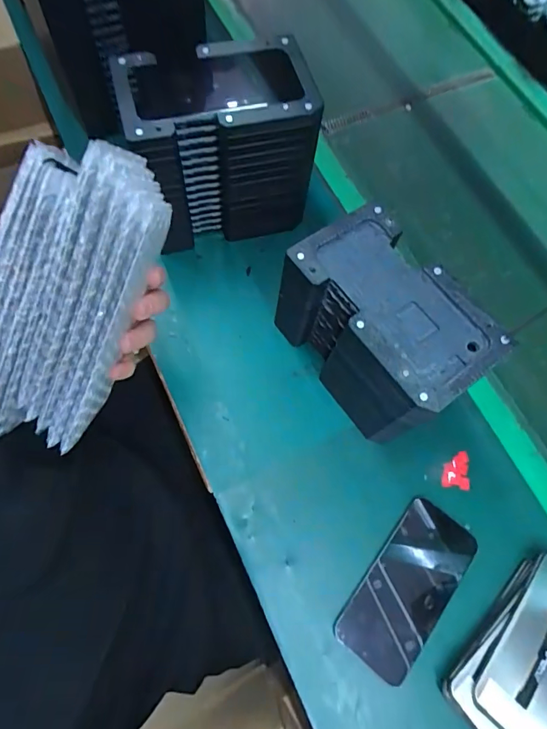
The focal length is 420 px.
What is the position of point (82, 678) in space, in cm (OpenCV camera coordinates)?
(-13.3, 21.9, 29.5)

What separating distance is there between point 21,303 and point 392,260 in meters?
0.305

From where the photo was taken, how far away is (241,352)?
1.629 feet

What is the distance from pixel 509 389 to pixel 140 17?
0.728 m

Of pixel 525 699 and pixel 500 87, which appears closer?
pixel 525 699

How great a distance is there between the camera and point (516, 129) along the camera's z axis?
2.301 feet

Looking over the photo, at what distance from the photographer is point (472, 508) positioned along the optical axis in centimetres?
44.8

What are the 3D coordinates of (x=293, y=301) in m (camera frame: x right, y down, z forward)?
(0.021, -0.066, 0.441)

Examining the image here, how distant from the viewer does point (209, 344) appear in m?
0.500

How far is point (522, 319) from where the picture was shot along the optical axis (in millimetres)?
544

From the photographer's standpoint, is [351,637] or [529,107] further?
[529,107]

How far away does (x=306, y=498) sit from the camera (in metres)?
0.443

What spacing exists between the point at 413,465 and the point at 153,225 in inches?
14.07

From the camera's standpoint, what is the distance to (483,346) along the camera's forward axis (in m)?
0.368

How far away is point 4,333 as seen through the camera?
0.277 m

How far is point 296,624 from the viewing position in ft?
1.302

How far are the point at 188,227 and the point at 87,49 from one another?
221mm

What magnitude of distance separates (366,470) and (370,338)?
0.547 ft

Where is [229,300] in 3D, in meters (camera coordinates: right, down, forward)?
(-0.054, -0.079, 0.523)

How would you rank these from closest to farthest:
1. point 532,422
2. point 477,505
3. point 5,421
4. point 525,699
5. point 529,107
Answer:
point 5,421 → point 525,699 → point 477,505 → point 532,422 → point 529,107

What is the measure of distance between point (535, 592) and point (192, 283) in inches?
19.36

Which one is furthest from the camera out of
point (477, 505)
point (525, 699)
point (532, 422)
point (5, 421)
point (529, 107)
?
point (529, 107)

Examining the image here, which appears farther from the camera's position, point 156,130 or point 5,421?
point 156,130
